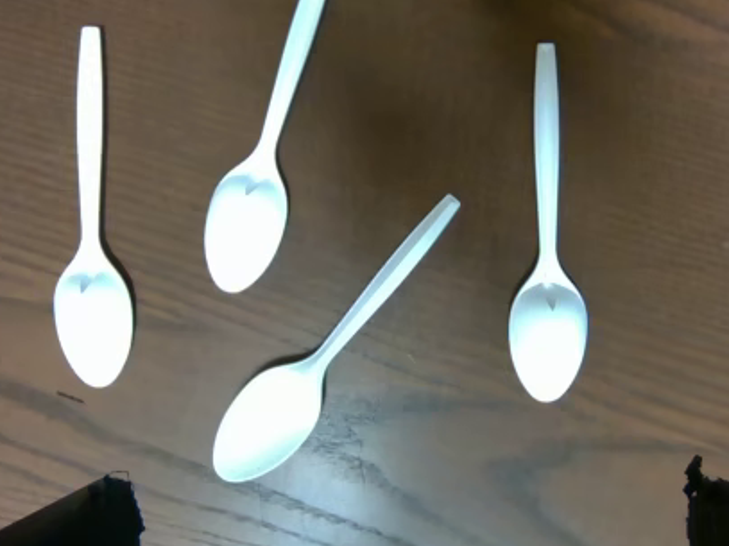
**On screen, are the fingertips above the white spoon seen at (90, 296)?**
No.

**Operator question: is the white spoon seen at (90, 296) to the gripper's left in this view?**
yes

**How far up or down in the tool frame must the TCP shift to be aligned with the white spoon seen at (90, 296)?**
45 millimetres down.

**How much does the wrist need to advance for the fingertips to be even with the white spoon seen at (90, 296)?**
Roughly 177 millimetres.

